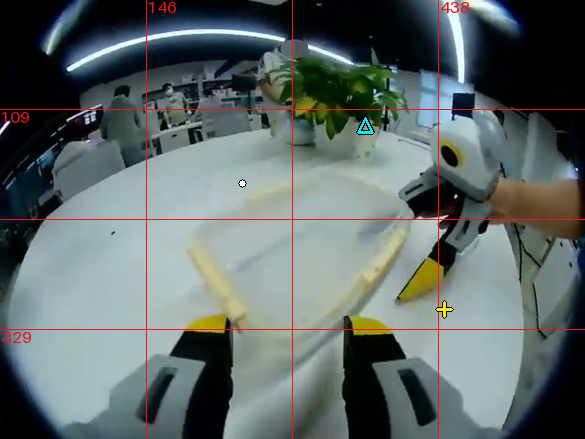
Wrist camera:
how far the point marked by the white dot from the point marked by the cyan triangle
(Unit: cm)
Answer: About 34.7 centimetres.
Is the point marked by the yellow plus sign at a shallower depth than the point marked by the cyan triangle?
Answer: Yes.
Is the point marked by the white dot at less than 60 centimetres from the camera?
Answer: Yes.
